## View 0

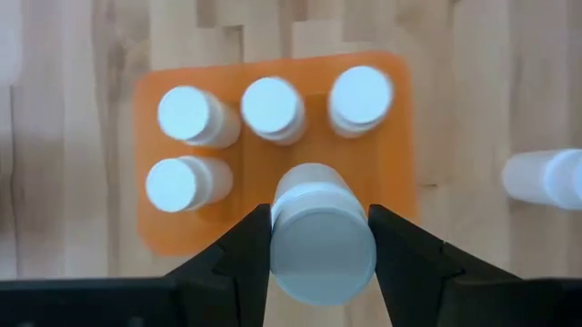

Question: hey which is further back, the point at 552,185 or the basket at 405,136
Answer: the basket at 405,136

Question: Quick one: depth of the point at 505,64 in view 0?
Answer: approximately 25.7 cm

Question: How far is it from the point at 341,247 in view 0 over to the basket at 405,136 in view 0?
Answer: approximately 18.4 cm

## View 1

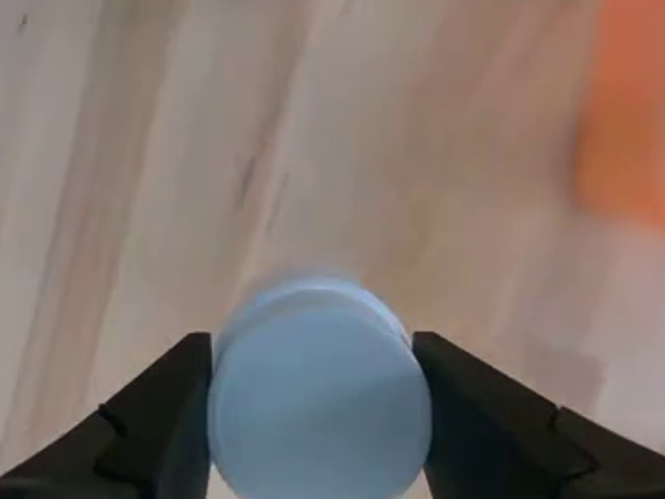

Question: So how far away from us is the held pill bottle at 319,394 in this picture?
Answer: approximately 9.3 cm

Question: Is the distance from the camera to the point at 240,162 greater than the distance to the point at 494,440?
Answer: yes

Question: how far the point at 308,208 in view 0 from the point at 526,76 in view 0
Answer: approximately 26.7 cm

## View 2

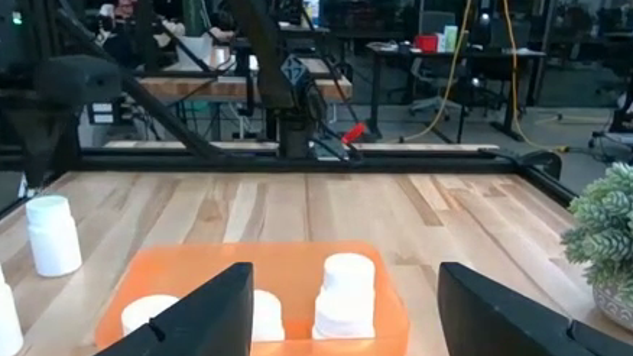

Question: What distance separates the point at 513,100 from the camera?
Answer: approximately 397.2 cm

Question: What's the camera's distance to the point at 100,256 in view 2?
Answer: approximately 49.0 cm

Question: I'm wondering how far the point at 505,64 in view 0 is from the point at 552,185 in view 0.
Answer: approximately 12.2 cm

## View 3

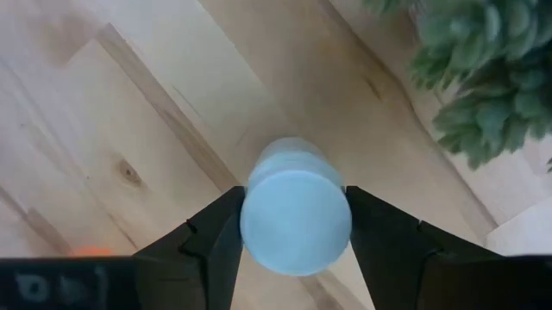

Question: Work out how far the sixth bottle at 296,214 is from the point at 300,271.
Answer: approximately 2.0 cm

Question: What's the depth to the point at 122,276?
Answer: approximately 3.7 cm

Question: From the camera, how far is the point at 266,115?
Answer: approximately 16.1 cm

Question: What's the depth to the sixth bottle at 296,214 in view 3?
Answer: approximately 9.4 cm

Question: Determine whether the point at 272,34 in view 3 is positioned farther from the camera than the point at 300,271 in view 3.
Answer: yes

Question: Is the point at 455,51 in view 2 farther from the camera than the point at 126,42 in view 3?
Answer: yes

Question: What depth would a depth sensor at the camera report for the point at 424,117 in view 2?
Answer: approximately 403.2 cm

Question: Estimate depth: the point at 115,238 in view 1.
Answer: approximately 20.7 cm

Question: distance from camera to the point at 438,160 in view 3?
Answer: approximately 16.1 cm

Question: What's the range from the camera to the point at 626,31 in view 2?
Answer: approximately 386.7 cm

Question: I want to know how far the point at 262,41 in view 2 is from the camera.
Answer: approximately 65.0 cm

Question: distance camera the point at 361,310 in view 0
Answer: approximately 27.0 cm

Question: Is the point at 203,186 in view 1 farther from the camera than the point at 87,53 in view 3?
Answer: yes

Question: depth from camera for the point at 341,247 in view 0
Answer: approximately 10.9 cm

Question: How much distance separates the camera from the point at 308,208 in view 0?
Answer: approximately 10.7 cm

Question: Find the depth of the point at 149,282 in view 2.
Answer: approximately 34.6 cm

